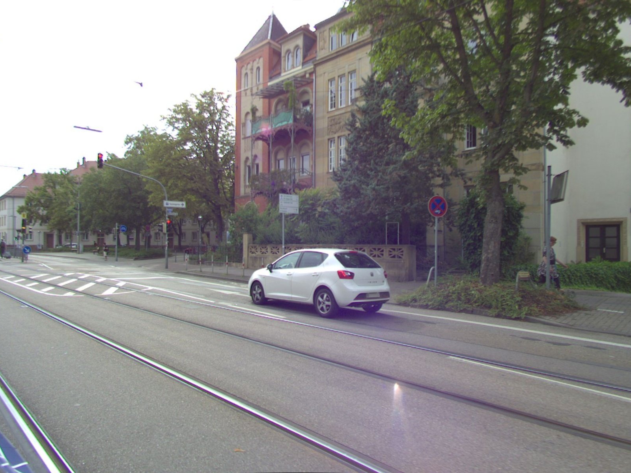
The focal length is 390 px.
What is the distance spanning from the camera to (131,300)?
9994mm

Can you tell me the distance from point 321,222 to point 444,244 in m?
6.59

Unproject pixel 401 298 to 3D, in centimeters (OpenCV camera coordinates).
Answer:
(170, 119, 789)

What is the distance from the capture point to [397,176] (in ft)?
45.9

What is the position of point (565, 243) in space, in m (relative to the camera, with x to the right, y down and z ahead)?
(13.29, 0.38, 21.49)

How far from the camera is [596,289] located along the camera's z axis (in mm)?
13634

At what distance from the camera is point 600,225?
71.8 feet

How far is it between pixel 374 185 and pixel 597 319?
7524 millimetres

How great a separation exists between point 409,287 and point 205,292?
6.88m

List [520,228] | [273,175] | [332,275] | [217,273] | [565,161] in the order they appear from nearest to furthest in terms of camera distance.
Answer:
[332,275] → [520,228] → [217,273] → [565,161] → [273,175]

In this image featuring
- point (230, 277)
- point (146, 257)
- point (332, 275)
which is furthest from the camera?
point (146, 257)

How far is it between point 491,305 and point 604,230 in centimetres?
1672

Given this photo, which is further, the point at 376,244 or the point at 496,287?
the point at 376,244

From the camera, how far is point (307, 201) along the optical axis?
21408 mm

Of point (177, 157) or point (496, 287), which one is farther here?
point (177, 157)

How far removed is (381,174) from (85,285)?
1119 cm

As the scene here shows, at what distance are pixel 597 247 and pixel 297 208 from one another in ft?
55.8

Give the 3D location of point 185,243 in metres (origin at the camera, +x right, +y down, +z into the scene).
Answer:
(-24.67, 1.24, 73.47)

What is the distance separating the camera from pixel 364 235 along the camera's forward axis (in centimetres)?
1792

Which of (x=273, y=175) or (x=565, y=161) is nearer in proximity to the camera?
(x=565, y=161)

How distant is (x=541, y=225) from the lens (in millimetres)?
18054

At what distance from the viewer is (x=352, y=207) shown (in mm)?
15871

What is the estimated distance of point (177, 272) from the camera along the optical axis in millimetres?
22040
